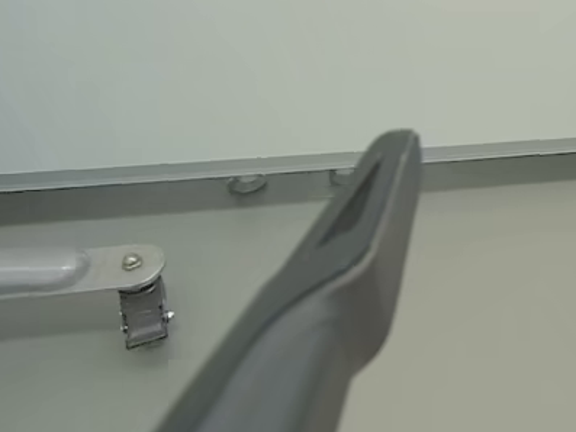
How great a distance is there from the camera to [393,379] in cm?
60.4

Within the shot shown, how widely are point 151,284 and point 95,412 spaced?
9.9 centimetres

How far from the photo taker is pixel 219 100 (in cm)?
66.1

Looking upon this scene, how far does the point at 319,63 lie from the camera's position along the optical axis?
633 millimetres

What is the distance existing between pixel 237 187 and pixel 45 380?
0.243m

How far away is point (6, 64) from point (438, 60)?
1.120ft

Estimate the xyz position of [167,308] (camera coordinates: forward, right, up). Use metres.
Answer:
(0.648, -0.090, -0.072)

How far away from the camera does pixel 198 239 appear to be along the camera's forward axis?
0.742m

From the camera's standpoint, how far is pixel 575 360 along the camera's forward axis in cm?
58.8

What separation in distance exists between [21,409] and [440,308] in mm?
326

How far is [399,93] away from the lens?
65.3 centimetres

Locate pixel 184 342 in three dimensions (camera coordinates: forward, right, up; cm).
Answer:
(66.0, -7.7, -10.2)

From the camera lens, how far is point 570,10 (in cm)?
59.0

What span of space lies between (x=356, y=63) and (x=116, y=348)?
0.303m

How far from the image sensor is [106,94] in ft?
2.156

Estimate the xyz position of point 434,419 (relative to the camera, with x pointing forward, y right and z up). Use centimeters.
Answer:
(57.1, 11.3, -16.0)

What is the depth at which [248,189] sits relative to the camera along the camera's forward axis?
0.788 m
